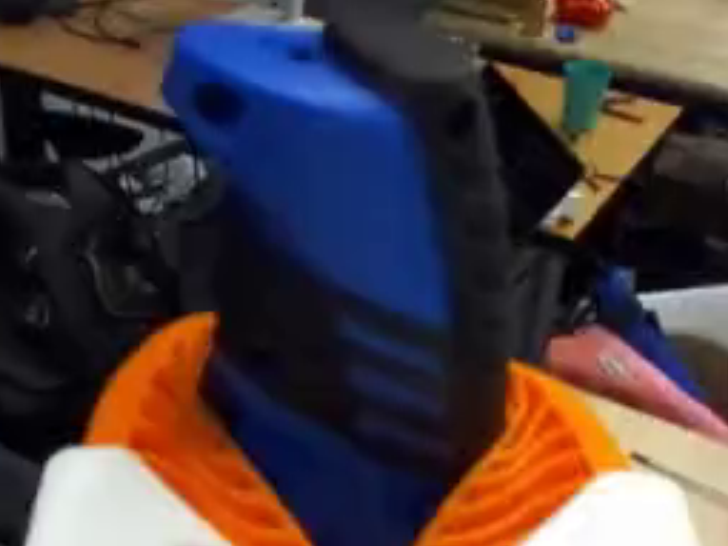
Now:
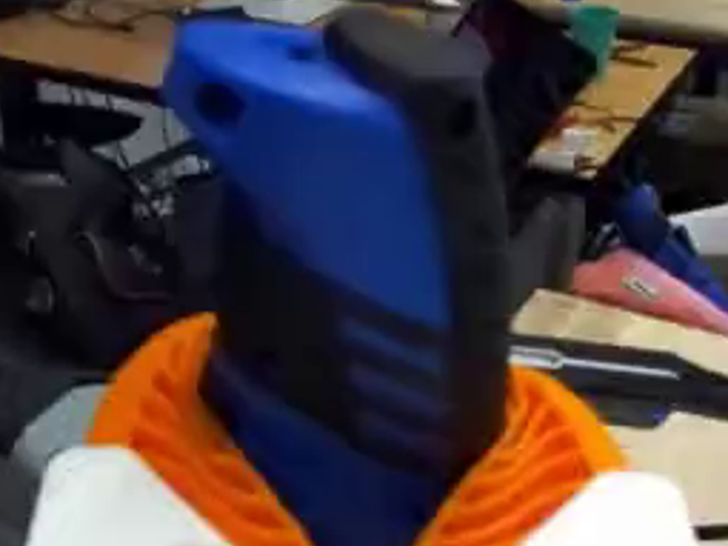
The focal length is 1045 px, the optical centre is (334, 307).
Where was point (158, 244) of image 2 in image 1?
[155, 265]
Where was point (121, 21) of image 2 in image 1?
[128, 35]
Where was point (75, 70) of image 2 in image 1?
[80, 84]
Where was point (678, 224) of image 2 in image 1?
[649, 308]
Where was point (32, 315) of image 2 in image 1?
[29, 328]
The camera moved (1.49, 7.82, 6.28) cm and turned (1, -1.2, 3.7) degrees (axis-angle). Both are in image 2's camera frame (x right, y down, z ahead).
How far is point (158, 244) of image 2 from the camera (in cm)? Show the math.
Match in image 1: (155, 265)
Lens distortion: small
Without the rotation = (155, 265) rotated by (-1, 1.2, -3.7) degrees = (176, 294)
Shift in y = 294 - 244 = 50 px
Pixels from centre = 294 - 307 = -13 px
Depth = (focal length * move down - pixels from centre * move ahead) / shift = (1045 * 7.82 - (-13) * 6.28) / 50 = (8171.9 - (-81.64)) / 50 = 8253.54 / 50 = 165.1 cm
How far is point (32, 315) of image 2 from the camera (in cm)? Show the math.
Match in image 1: (29, 328)
Lens distortion: small
Without the rotation = (29, 328) rotated by (-1, 1.2, -3.7) degrees = (55, 365)
Shift in y = 365 - 315 = 50 px
Pixels from centre = 365 - 307 = 58 px
Depth = (focal length * move down - pixels from centre * move ahead) / shift = (1045 * 7.82 - 58 * 6.28) / 50 = (8171.9 - 364.24) / 50 = 7807.66 / 50 = 156.2 cm
